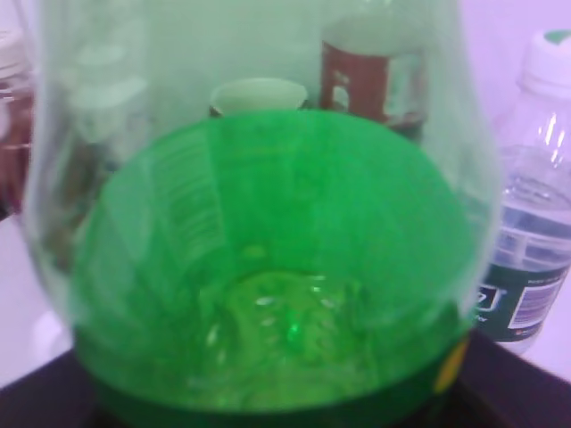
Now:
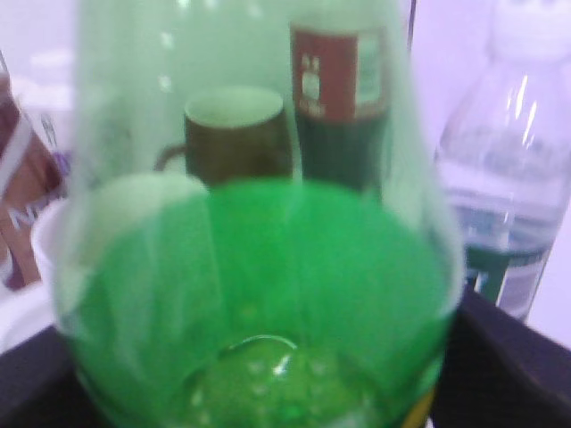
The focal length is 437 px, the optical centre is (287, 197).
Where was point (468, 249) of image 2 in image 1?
[491, 264]
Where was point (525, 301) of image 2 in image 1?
[541, 312]
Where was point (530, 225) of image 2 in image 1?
[551, 246]
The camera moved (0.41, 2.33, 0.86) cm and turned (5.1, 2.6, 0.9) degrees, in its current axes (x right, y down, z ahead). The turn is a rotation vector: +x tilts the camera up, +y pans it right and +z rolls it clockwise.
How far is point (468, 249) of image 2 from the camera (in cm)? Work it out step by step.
In image 1: (491, 264)
Lens distortion: small
With the camera's turn undone = (491, 264) rotated by (-5.1, -2.6, -0.9) degrees = (472, 300)
Shift in y = 300 − 249 = 51 px
Pixels from centre = 300 − 197 = 103 px
Depth = (focal length × move down − pixels from centre × move ahead) / shift = (437 × 2.33 − 103 × 0.86) / 51 = (1018.21 − 88.58) / 51 = 929.63 / 51 = 18.2 cm
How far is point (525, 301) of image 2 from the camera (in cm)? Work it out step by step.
In image 1: (541, 312)
Lens distortion: small
With the camera's turn undone = (541, 312) rotated by (-5.1, -2.6, -0.9) degrees = (524, 347)
Shift in y = 347 − 301 = 46 px
Pixels from centre = 347 − 197 = 150 px
Depth = (focal length × move down − pixels from centre × move ahead) / shift = (437 × 2.33 − 150 × 0.86) / 46 = (1018.21 − 129) / 46 = 889.21 / 46 = 19.3 cm
